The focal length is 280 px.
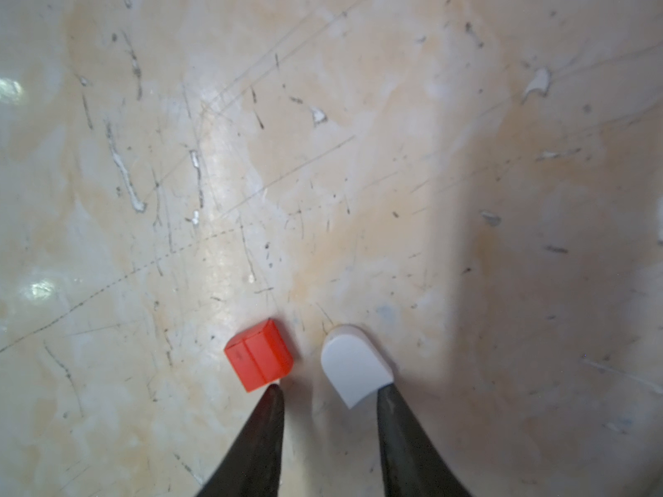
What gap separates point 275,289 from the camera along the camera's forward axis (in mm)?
92

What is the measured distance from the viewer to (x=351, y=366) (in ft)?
0.308

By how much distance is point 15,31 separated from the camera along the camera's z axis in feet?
0.264

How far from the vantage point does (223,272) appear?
0.092m

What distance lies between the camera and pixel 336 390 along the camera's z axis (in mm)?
99

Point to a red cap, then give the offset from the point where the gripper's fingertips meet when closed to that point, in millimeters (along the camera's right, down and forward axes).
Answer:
(258, 355), offset (-24, -16, -6)

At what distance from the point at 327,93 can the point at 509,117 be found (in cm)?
5.2

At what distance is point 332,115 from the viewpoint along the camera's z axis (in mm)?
81

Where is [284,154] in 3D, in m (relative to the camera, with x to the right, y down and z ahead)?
(-0.014, -0.027, 0.084)

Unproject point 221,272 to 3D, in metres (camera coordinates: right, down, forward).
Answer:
(-0.037, 0.007, 0.092)

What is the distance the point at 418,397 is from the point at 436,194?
0.065m

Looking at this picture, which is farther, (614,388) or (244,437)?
(614,388)

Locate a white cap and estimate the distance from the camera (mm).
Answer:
(354, 363), 93 mm

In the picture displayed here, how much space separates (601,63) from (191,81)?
4.51 inches

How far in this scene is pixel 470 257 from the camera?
87 mm

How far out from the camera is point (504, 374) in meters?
0.094

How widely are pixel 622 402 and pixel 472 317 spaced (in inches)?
2.26
